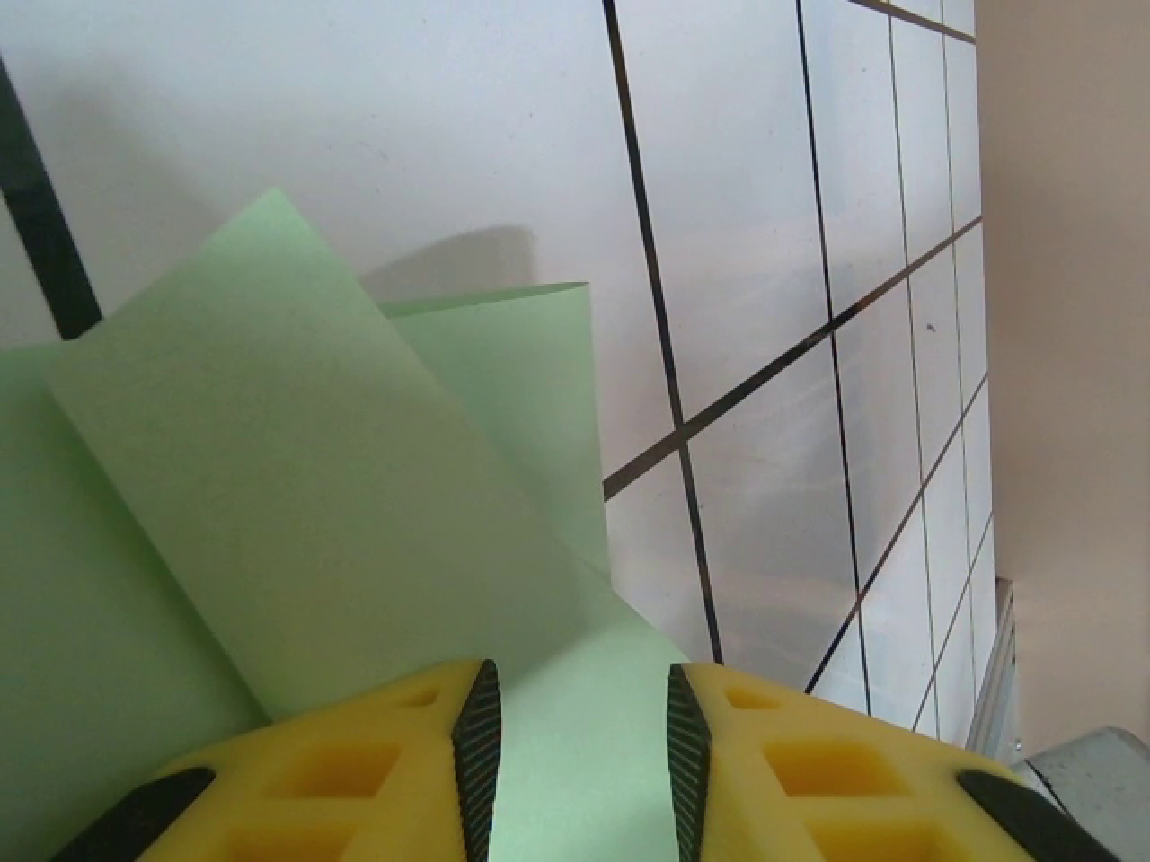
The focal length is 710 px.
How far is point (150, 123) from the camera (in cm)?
6.9
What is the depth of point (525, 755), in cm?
10.9
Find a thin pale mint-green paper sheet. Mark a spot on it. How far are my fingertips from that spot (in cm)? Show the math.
Where the fingertips would meet: pixel (582, 693), depth ≈ 9.4 cm
Thin pale mint-green paper sheet: pixel (342, 525), depth ≈ 8.2 cm
Forward = object depth - fingertip depth = 8.2 - 9.4 = -1.2 cm
Right of the fingertips ≈ -2.8 cm
Down from the fingertips ≈ -2.4 cm
Distance = sqrt(forward^2 + right^2 + down^2) = sqrt((-1.2)^2 + (-2.8)^2 + (-2.4)^2) = 3.9 cm
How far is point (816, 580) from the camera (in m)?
0.22
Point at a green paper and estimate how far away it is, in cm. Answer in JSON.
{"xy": [117, 681], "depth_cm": 6.7}
